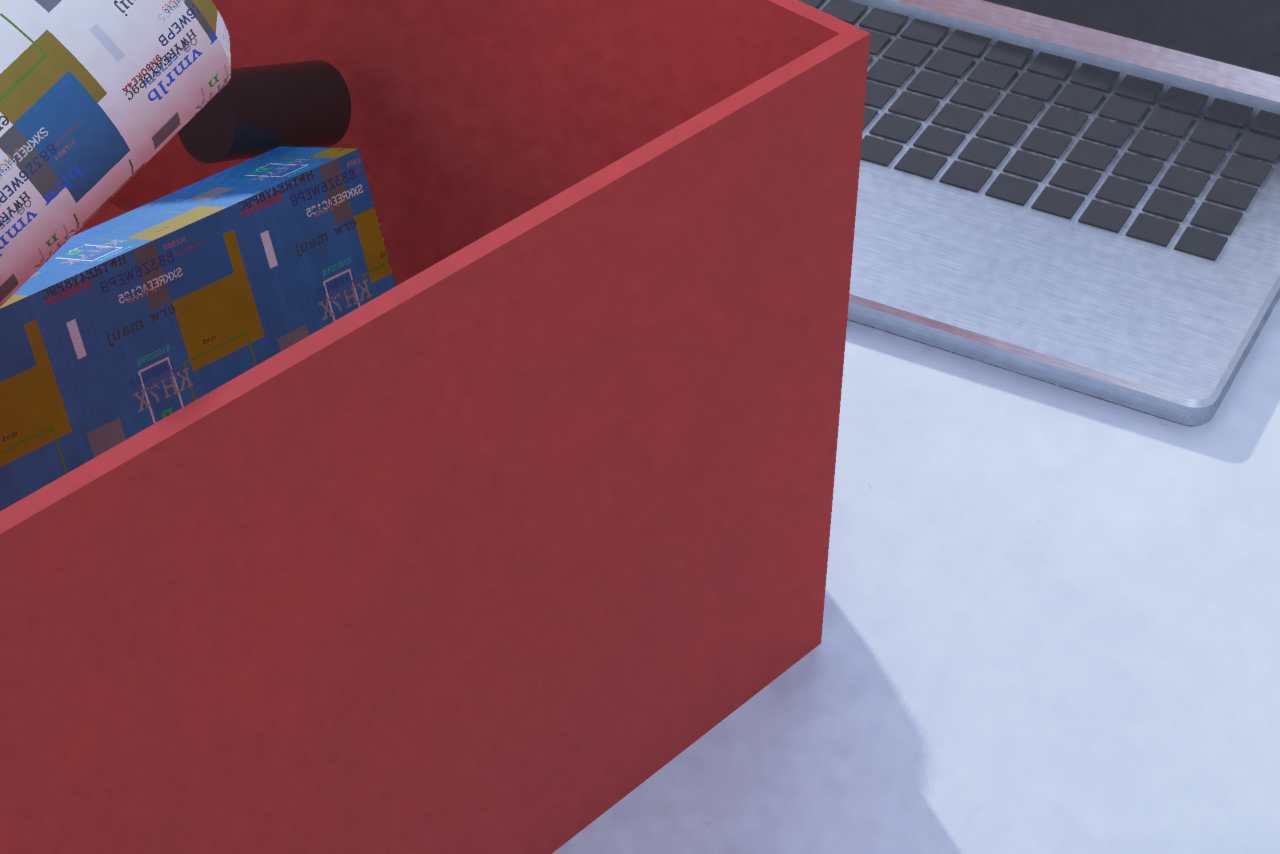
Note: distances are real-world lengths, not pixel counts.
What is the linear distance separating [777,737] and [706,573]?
0.071 metres

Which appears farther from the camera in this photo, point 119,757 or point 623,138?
point 623,138

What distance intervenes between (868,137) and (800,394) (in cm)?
30.9

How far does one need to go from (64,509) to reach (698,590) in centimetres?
25.1

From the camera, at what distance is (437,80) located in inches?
30.96

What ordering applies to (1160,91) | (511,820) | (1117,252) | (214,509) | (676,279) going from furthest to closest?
(1160,91), (1117,252), (511,820), (676,279), (214,509)

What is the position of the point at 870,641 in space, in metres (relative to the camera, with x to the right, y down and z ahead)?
(0.073, 0.068, 0.793)

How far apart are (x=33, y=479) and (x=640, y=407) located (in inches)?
6.58

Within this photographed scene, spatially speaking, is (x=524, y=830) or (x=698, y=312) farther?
(x=524, y=830)

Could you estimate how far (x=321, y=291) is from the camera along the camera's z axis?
74.2cm

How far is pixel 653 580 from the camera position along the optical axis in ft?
2.284

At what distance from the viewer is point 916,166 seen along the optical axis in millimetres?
982

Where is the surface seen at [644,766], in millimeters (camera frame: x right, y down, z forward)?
(1, 100, 741)

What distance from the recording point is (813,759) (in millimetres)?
753

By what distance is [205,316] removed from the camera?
713 mm

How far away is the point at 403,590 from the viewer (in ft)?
1.998

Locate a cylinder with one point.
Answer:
(270, 112)

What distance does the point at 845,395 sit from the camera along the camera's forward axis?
890 millimetres
